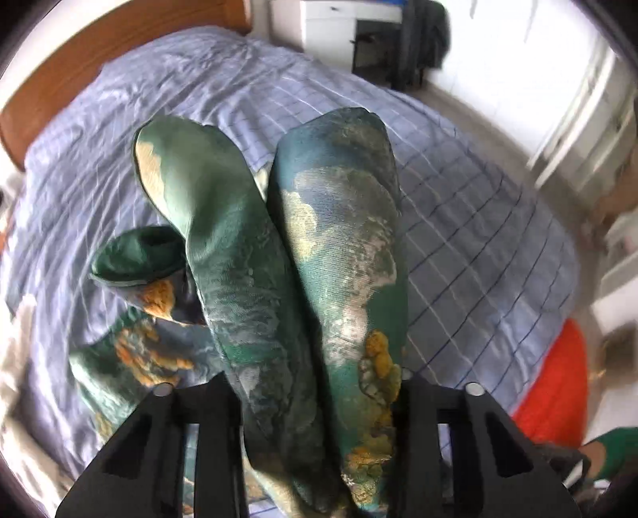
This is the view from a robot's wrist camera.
<question>Point (366,58) vs point (489,118): is the first one farther from the camera? Answer in JSON.</question>
<answer>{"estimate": true}</answer>
<question>Check: point (348,264) nearer than 11 centimeters to camera? Answer in JSON.</question>
<answer>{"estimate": true}</answer>
<question>What's the distance to point (108,309) from the camera position in cm? Answer in JSON.</question>
<answer>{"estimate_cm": 27.8}</answer>
